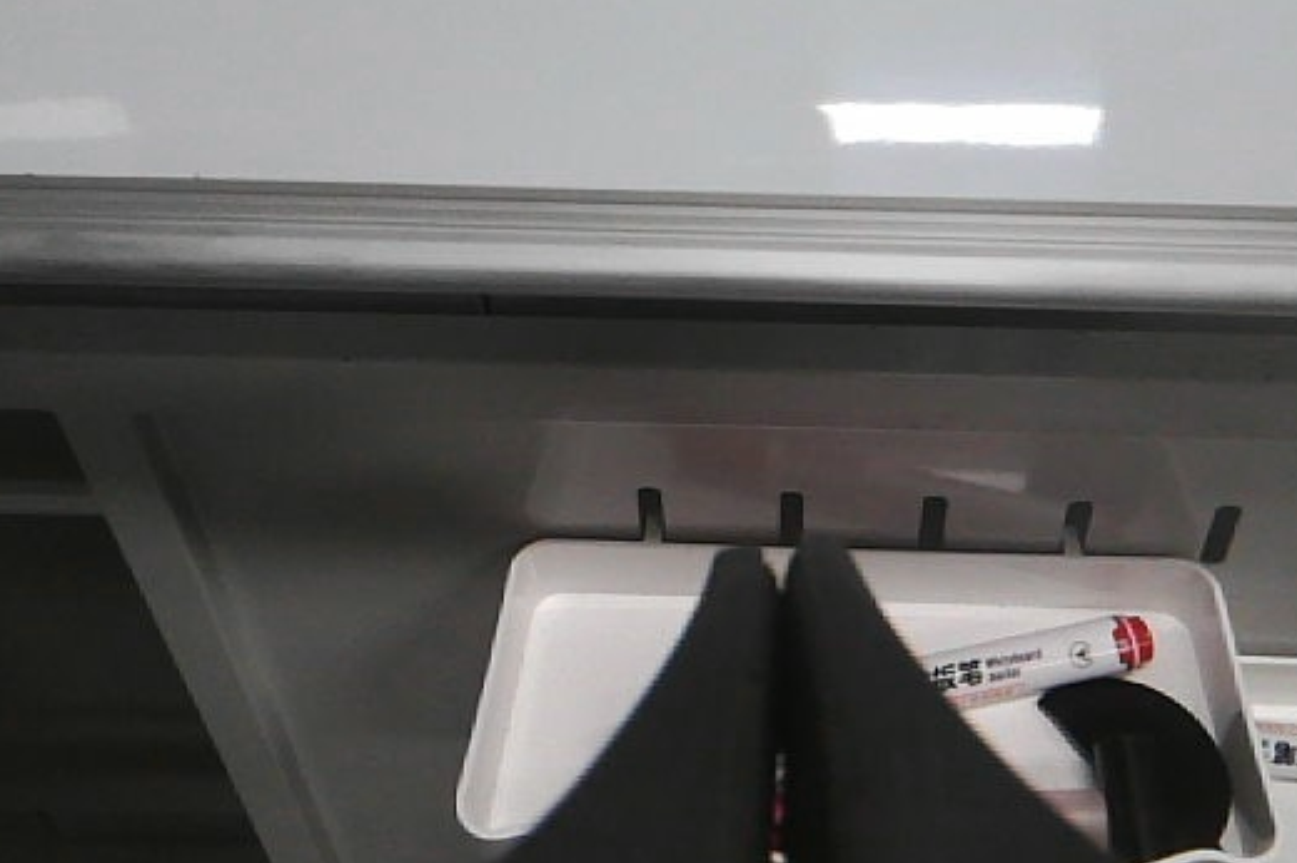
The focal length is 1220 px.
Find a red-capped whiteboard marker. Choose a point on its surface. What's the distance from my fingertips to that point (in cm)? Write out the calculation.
Where the fingertips would meet: at (792, 634), depth ≈ 11.7 cm
Red-capped whiteboard marker: at (1038, 662), depth ≈ 35.2 cm
Ahead = object depth - fingertip depth = 35.2 - 11.7 = 23.5 cm
Right of the fingertips ≈ 7.2 cm
Down from the fingertips ≈ 7.1 cm
Distance = √(ahead² + right² + down²) = √(23.5² + 7.2² + 7.1²) = 25.6 cm
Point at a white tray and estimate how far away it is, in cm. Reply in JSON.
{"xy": [564, 682], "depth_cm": 34.9}
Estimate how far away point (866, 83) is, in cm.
24.3
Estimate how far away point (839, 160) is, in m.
0.24
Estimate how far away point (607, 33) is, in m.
0.24
